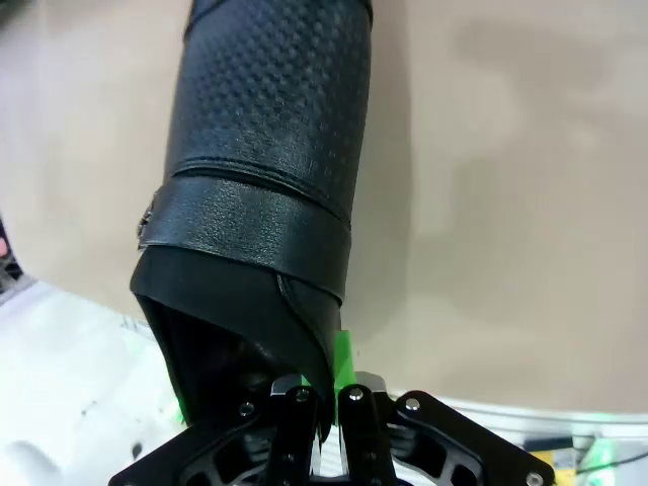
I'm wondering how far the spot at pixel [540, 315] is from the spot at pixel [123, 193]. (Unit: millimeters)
320mm

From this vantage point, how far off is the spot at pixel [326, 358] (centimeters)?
10.8cm

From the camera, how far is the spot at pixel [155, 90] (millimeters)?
218mm

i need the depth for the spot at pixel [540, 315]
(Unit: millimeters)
184mm

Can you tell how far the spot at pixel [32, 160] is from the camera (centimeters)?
32.3cm

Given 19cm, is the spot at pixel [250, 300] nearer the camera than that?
Yes

